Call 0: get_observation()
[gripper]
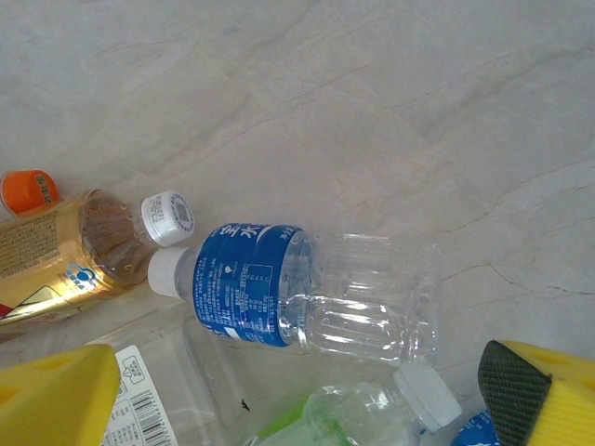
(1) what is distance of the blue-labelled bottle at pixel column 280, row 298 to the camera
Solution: Somewhere near 6.7 inches.
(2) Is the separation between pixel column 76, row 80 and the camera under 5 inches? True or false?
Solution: False.
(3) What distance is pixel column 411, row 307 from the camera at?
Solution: 6.3 inches from the camera.
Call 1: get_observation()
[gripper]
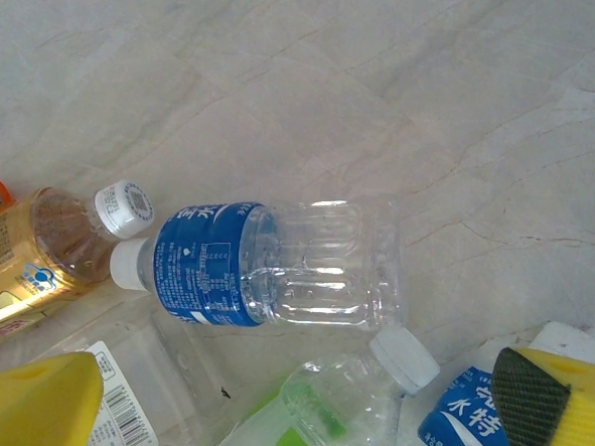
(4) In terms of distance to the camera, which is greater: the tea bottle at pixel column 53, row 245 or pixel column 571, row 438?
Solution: The more distant is the tea bottle at pixel column 53, row 245.
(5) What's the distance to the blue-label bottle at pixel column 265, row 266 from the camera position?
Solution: 7.1 inches from the camera.
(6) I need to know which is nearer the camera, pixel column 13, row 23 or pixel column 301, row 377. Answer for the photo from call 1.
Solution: That would be pixel column 301, row 377.
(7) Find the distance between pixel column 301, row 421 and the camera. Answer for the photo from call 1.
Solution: Somewhere near 7.1 inches.
